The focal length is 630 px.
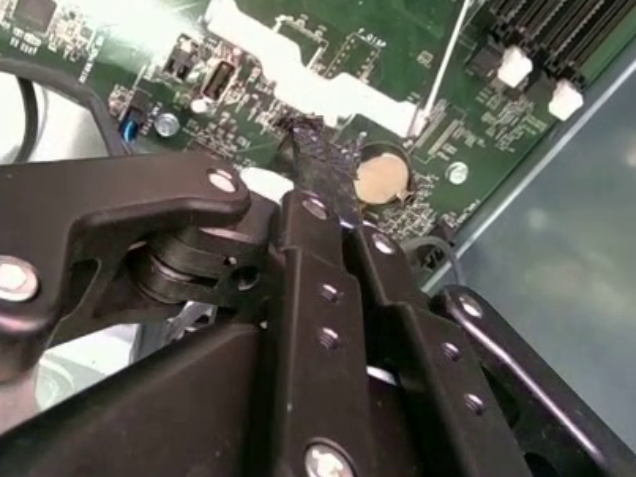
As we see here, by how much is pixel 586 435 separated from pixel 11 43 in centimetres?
18.4

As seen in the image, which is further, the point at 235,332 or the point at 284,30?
the point at 284,30

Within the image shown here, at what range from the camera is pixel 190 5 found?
18.3 centimetres

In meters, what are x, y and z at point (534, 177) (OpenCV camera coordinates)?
(0.072, -0.021, 0.217)

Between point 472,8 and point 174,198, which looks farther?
point 472,8

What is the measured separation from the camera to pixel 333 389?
0.08 meters

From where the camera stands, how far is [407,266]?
0.429 feet

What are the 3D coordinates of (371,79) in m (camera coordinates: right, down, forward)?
(0.017, -0.051, 0.201)

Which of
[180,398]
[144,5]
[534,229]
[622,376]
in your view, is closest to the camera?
[180,398]

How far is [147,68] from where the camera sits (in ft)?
0.63

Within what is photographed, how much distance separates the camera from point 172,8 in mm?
183

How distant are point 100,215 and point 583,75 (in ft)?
0.52

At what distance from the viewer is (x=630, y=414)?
15.0cm

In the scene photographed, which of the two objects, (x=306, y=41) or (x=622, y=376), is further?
(x=306, y=41)

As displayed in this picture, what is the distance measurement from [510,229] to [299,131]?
8.8cm

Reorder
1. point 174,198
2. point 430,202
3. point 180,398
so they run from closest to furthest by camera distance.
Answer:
1. point 180,398
2. point 174,198
3. point 430,202

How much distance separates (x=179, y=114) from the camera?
20.2cm

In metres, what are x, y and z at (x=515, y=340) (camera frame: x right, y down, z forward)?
(0.036, 0.019, 0.121)

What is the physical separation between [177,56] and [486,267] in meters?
0.12

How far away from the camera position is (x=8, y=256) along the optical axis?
71mm

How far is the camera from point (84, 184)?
91mm

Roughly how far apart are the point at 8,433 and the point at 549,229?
0.17 m

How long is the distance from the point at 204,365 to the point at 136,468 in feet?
0.06
